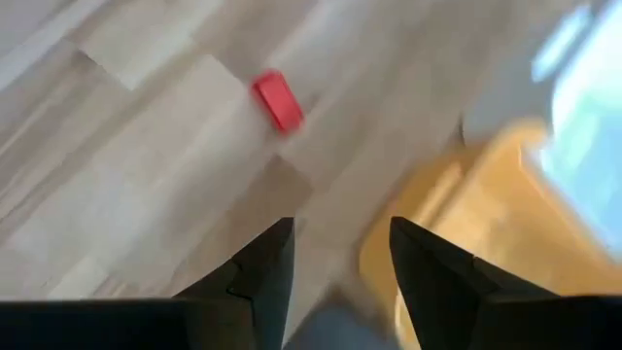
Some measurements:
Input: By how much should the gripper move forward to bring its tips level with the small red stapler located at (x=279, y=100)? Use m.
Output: The small red stapler located at (x=279, y=100) is 0.102 meters ahead.
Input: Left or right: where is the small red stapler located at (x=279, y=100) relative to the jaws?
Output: I'm going with left.
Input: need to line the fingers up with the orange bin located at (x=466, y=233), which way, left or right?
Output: Right, that's it.
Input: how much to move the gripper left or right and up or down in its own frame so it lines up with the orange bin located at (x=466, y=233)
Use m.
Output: The alignment correction needed for the orange bin located at (x=466, y=233) in the end effector's frame is 0.114 meters right and 0.081 meters down.
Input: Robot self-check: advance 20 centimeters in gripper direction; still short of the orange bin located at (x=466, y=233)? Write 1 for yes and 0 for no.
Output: 0
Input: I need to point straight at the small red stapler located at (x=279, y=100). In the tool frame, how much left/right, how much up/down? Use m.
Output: To center the small red stapler located at (x=279, y=100) on the tool axis, the gripper moves 0.034 meters left and 0.030 meters up.
